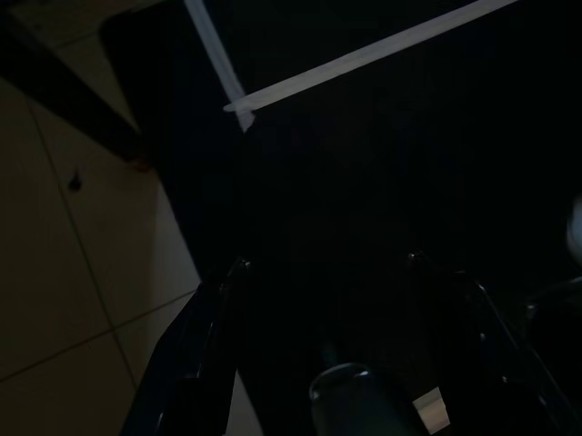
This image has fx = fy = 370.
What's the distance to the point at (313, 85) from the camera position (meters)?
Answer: Looks like 0.712 meters.
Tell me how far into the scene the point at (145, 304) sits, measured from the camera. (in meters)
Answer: Roughly 0.624 meters from the viewpoint.
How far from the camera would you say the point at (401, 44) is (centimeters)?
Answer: 74.3 centimeters or so.
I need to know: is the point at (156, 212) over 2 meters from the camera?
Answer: no
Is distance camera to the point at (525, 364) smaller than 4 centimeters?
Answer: no
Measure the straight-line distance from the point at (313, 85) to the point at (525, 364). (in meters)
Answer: I'd say 0.702 meters.
